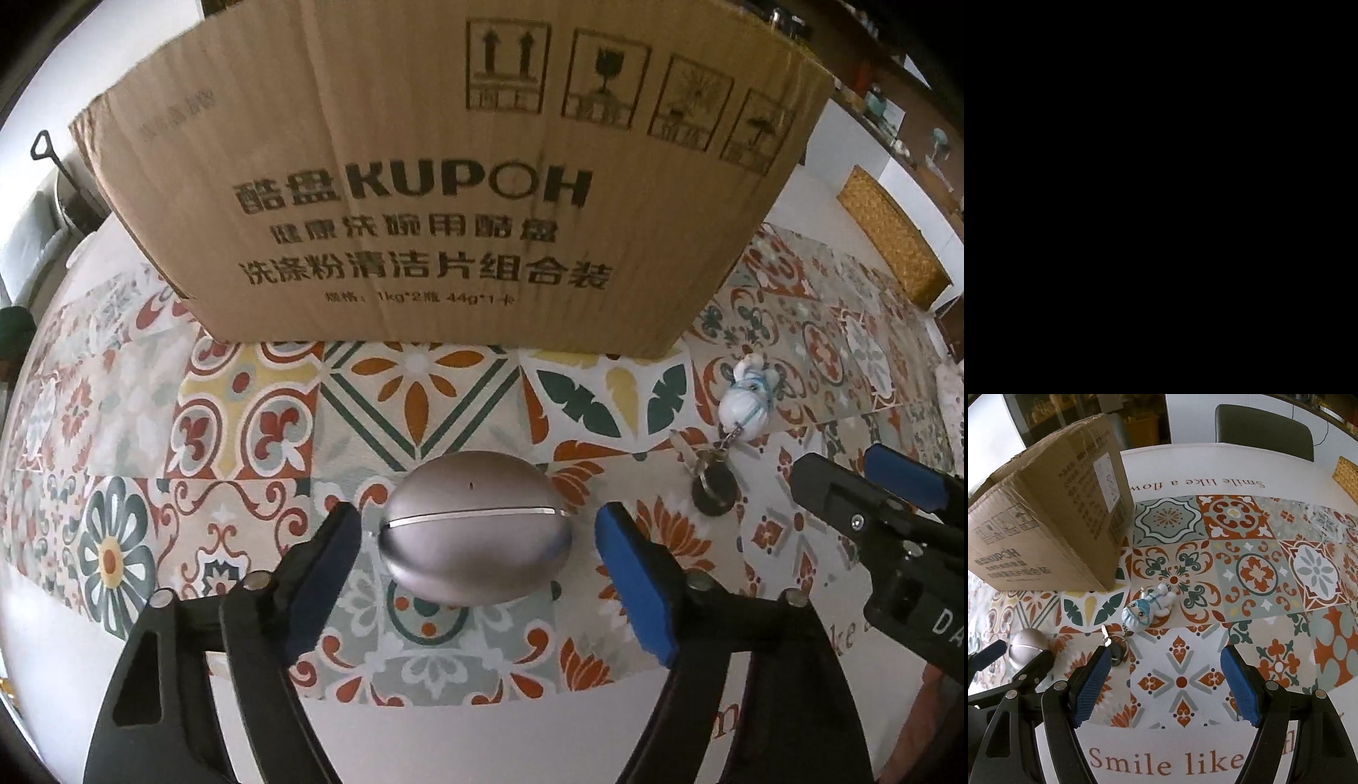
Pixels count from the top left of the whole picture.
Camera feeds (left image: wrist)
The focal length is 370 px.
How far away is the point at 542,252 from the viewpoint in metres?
0.109

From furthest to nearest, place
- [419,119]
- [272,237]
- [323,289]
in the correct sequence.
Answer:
[323,289] > [272,237] > [419,119]

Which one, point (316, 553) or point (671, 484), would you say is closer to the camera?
point (316, 553)

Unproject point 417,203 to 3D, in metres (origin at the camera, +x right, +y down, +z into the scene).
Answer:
(-0.017, -0.059, 0.094)

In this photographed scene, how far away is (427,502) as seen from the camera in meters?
0.111

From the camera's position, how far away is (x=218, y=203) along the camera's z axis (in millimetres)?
84

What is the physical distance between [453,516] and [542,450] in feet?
0.173

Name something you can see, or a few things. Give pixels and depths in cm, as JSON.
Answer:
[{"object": "case", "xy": [476, 531], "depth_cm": 10.7}, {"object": "box", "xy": [446, 176], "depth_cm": 8.4}, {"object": "cloth", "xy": [422, 374], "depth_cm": 16.0}]

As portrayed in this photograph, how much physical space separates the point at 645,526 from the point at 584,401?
5.9 cm

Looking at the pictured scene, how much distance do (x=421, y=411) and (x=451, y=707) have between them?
120 mm

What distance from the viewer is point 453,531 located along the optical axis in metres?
0.107

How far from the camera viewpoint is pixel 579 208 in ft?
0.298

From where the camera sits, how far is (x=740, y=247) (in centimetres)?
9.2

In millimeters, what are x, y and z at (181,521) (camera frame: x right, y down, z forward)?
(-140, 52, 127)

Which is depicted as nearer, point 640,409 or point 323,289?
point 323,289

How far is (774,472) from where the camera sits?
0.463ft

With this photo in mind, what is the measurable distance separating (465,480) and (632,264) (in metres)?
0.090

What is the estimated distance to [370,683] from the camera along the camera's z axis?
106 mm
